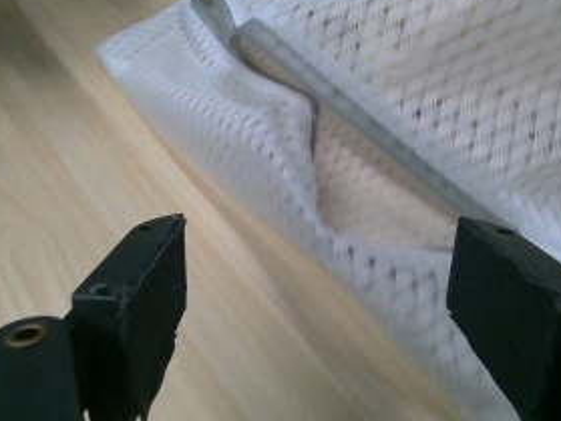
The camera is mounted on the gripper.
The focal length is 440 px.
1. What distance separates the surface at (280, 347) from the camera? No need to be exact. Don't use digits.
fifteen centimetres
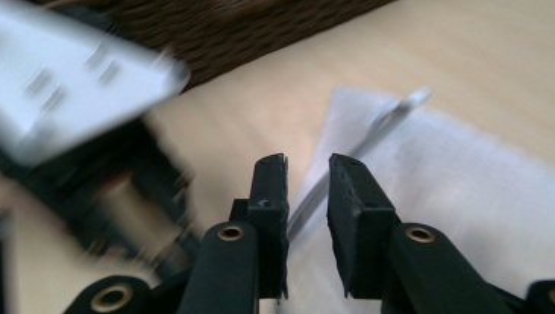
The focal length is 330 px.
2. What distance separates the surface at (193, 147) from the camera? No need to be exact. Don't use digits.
thirty centimetres
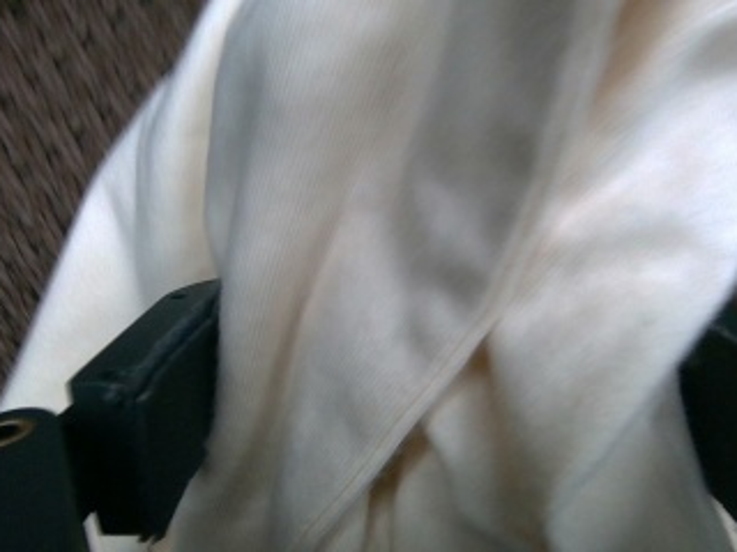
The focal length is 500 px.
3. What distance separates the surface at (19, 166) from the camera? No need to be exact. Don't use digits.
seventeen centimetres
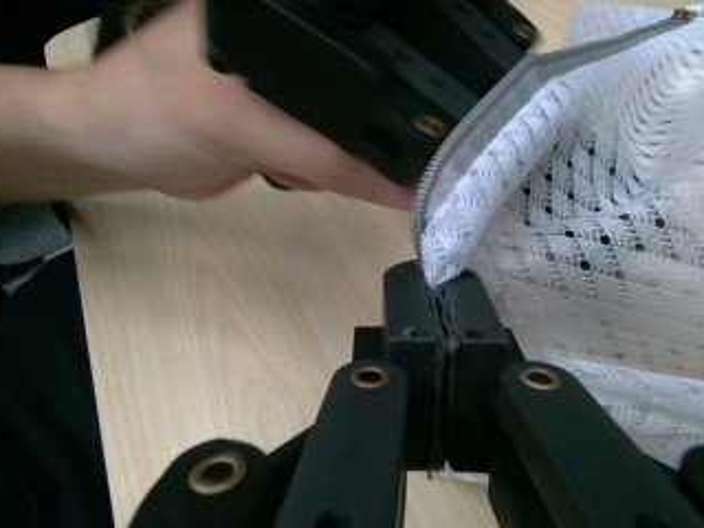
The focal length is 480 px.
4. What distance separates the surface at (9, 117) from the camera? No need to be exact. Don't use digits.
twenty-one centimetres
